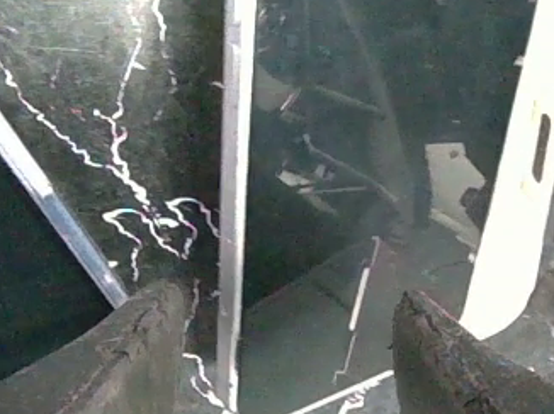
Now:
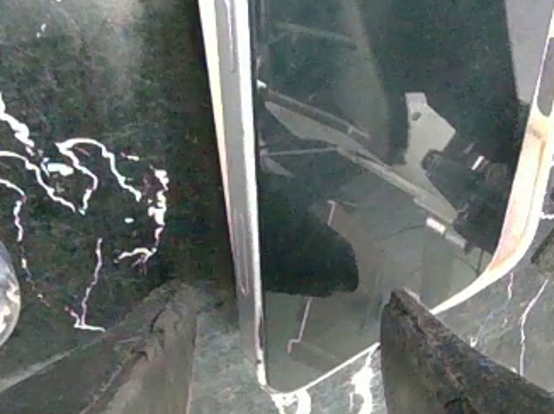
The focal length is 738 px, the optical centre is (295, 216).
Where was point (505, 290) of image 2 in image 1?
[549, 332]
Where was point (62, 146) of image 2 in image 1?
[170, 204]
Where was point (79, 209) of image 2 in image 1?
[181, 255]
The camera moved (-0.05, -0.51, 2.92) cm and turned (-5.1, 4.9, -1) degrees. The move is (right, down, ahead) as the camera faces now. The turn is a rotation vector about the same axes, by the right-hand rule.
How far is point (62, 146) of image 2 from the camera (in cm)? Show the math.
Same point in image 1: (170, 204)
Lens distortion: small
With the camera's turn undone = (170, 204) rotated by (5.1, -4.9, 1) degrees = (104, 134)
Parallax in x = 104 − 62 = 42 px
Pixels from centre = 104 − 295 = -191 px
Depth = (focal length × move right − pixels from centre × move ahead) ÷ parallax = (738 × (-0.05) − (-191) × 2.92) ÷ 42 = (-36.9 − (-557.72)) ÷ 42 = 520.82 ÷ 42 = 12.4 cm
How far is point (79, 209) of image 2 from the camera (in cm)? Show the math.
Same point in image 1: (181, 255)
Lens distortion: small
With the camera's turn undone = (181, 255) rotated by (5.1, -4.9, 1) degrees = (115, 187)
Parallax in x = 115 − 79 = 36 px
Pixels from centre = 115 − 295 = -180 px
Depth = (focal length × move right − pixels from centre × move ahead) ÷ parallax = (738 × (-0.05) − (-180) × 2.92) ÷ 36 = (-36.9 − (-525.6)) ÷ 36 = 488.7 ÷ 36 = 13.6 cm
